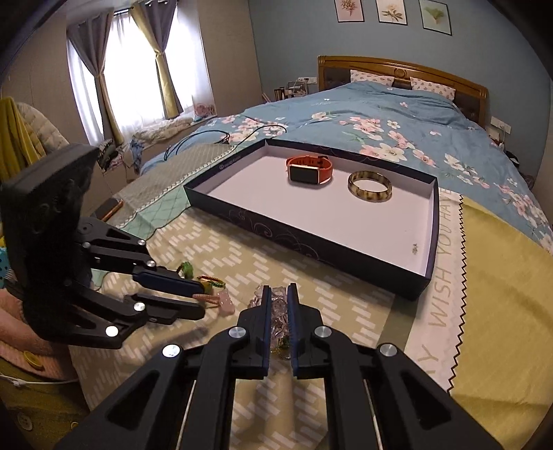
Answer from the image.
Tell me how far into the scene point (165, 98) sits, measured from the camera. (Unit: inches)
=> About 71.3 in.
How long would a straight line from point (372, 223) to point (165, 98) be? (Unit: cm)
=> About 267.2 cm.
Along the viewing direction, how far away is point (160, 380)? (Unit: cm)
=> About 5.0 cm.
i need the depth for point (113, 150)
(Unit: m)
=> About 1.459 m.
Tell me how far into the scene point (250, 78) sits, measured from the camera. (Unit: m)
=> About 2.213 m.
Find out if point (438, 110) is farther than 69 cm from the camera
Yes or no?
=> Yes.
